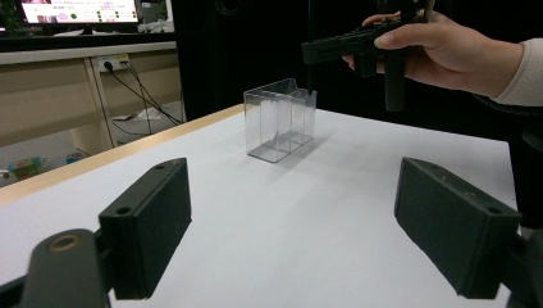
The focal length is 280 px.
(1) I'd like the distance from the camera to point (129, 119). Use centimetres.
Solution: 182.3 centimetres
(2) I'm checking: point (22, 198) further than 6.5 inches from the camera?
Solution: Yes
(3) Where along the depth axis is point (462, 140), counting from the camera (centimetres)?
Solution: 51.3 centimetres
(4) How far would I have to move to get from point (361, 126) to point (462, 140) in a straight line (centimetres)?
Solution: 18.3 centimetres
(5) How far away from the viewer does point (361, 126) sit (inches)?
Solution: 22.6 inches
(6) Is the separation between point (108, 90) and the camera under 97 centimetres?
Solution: No
